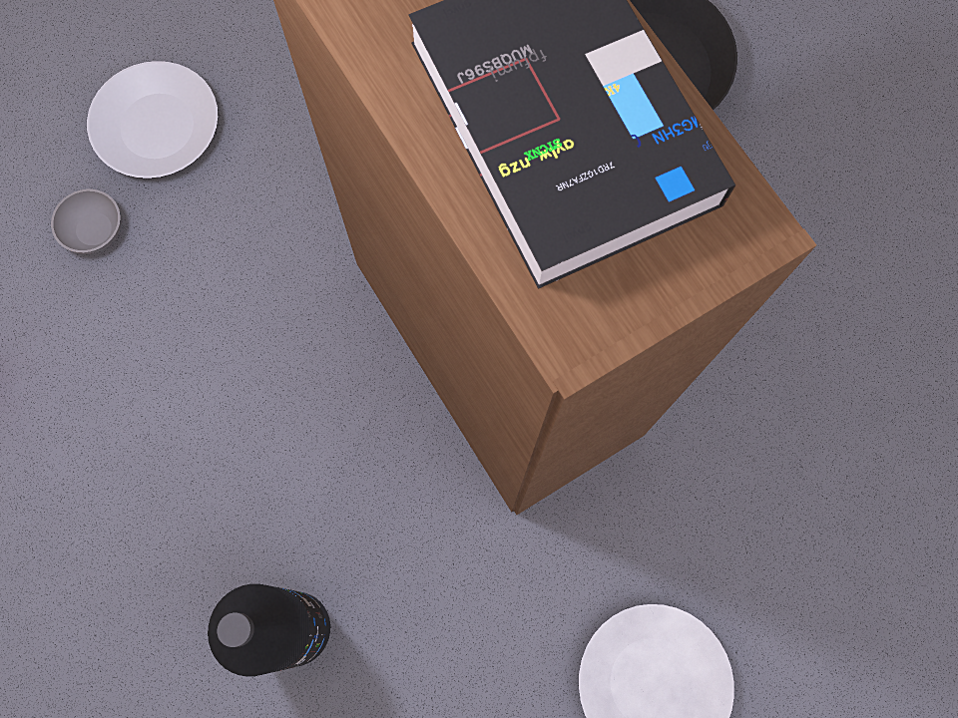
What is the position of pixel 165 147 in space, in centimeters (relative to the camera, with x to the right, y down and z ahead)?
(-43.4, -29.3, 134.1)

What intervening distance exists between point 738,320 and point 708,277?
0.136m

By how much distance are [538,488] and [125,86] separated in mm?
823

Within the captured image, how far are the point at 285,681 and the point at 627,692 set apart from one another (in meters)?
0.408

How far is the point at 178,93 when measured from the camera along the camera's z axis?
1.361 m

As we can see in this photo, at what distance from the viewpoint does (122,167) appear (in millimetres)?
1315

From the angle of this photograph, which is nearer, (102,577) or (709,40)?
(102,577)

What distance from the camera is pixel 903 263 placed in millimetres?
1308

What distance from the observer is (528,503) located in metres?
1.147

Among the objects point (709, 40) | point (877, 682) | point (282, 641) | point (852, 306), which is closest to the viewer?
point (282, 641)

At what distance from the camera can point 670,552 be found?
1204mm

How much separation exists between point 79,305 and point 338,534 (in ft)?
1.520

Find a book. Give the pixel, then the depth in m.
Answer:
(570, 125), 0.607 m

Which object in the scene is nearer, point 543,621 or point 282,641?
point 282,641

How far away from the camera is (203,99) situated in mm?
1348

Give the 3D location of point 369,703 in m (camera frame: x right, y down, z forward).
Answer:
(-0.130, 0.410, 1.154)

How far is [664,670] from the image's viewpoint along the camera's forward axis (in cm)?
116.3

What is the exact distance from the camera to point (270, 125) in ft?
4.448

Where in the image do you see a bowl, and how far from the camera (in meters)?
[86,221], 1.311 meters
